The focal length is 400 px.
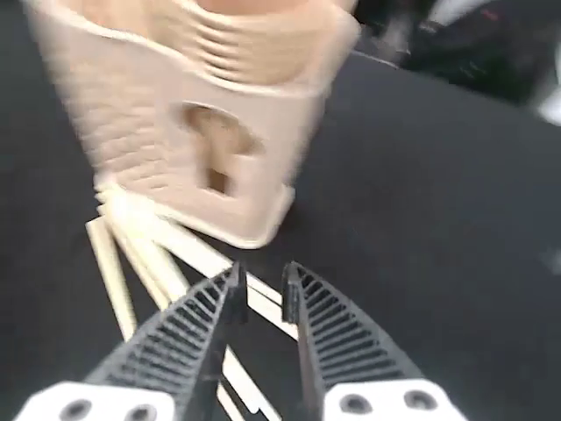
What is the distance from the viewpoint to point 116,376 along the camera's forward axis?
0.081 metres

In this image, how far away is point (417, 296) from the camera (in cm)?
27.9

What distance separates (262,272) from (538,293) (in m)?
0.200

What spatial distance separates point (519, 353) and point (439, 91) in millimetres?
225

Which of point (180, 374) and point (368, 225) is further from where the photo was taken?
point (368, 225)

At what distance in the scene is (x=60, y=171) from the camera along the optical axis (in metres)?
0.295

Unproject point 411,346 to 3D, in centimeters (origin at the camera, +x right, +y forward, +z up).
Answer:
(9.0, 26.4, -9.4)

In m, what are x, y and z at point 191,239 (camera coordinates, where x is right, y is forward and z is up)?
(-0.061, 0.288, -0.025)

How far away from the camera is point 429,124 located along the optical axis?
34.8cm

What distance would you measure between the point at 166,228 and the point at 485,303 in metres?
0.233

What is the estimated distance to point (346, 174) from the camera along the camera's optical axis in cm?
32.0

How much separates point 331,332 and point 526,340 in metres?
0.246

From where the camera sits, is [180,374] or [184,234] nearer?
[180,374]

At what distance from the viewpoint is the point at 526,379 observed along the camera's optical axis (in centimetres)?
26.1

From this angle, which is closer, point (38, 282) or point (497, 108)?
point (38, 282)

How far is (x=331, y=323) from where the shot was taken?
0.320ft

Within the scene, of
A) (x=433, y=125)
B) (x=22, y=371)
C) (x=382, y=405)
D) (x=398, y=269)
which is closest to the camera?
(x=382, y=405)

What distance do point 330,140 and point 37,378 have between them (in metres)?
0.263

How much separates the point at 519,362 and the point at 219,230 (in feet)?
0.731

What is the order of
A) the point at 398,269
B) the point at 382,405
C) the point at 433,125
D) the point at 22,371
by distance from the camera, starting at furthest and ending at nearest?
the point at 433,125, the point at 398,269, the point at 22,371, the point at 382,405

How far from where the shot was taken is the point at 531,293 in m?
0.288

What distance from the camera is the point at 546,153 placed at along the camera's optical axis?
1.128 ft

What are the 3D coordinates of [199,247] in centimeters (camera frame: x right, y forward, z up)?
(-5.5, 28.6, -3.1)
